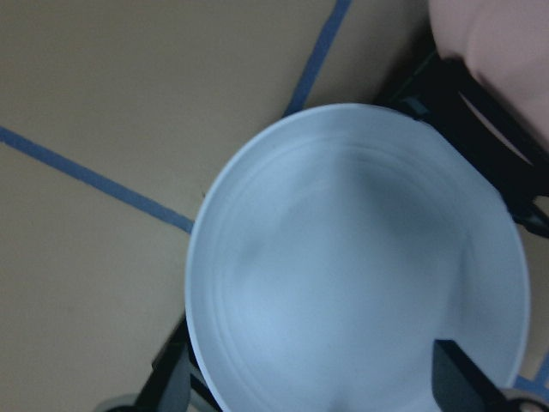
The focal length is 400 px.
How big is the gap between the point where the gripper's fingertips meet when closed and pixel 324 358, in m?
0.111

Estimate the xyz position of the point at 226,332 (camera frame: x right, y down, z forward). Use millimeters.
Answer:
(-30, 76, 243)

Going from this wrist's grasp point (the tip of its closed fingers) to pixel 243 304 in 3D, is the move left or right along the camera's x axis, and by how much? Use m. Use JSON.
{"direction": "left", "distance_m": 0.034}

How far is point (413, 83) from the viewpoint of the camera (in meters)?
0.244

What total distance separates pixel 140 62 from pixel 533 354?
33.6cm

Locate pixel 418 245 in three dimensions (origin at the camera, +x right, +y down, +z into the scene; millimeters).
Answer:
(93, 25, 261)

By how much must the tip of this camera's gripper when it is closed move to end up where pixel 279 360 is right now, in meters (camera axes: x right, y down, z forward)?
(-0.011, 0.040, 0.094)

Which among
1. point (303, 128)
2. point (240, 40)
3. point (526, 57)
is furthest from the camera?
point (240, 40)

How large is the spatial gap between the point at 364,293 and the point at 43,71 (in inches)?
10.07

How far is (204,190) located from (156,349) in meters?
0.117

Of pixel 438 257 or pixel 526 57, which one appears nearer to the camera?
pixel 526 57

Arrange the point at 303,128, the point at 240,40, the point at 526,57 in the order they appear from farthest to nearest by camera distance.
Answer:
the point at 240,40
the point at 303,128
the point at 526,57

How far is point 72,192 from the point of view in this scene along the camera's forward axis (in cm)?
26.6

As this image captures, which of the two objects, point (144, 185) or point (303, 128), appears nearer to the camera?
point (303, 128)

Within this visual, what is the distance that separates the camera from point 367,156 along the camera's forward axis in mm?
253

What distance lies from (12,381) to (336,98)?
298 millimetres

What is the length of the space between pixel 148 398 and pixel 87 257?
7.27 inches

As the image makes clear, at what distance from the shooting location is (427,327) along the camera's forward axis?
0.862 ft

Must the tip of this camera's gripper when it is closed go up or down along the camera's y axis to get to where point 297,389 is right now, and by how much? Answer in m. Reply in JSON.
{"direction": "down", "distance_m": 0.057}

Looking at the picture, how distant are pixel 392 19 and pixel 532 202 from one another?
0.144 meters

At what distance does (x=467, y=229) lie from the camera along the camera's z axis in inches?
10.08

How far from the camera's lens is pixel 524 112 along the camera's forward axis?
194mm

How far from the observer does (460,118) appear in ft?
0.748

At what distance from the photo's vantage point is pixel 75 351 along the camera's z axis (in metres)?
0.277

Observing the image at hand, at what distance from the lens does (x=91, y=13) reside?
0.257 meters

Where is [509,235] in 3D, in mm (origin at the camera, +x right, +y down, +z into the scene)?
(142, 17, 243)

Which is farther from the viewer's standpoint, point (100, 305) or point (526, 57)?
point (100, 305)
